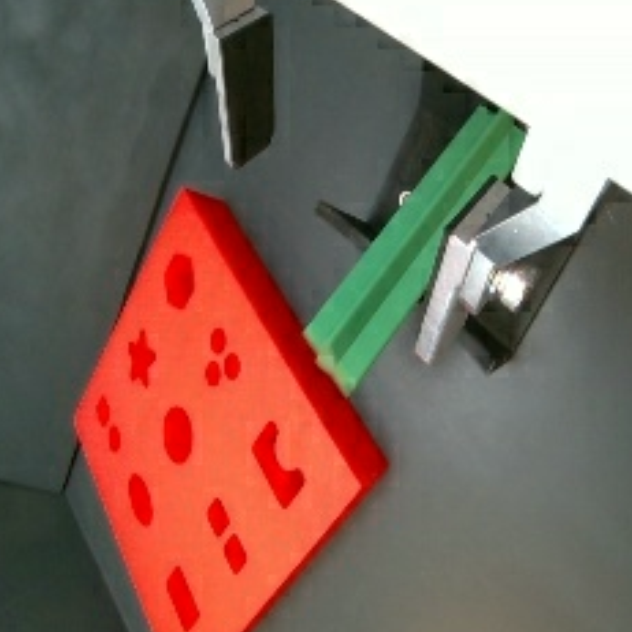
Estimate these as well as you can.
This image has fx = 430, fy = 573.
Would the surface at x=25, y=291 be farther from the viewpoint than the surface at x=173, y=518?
Yes.

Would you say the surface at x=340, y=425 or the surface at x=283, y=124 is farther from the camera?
The farther one is the surface at x=283, y=124.

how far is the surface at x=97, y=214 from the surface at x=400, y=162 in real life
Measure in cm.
I get 30.5 cm.

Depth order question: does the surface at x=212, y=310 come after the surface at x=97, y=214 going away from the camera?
No.

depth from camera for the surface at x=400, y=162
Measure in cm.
Somewhere near 30.1 cm.

